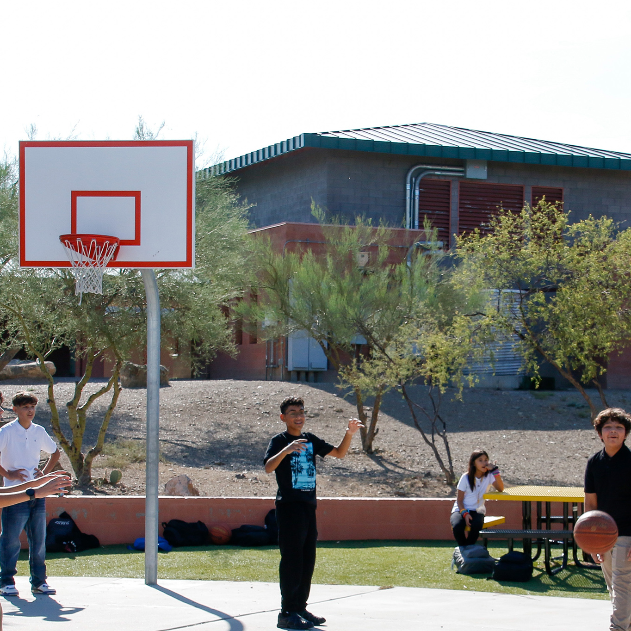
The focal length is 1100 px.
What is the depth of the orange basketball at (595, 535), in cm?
710.9
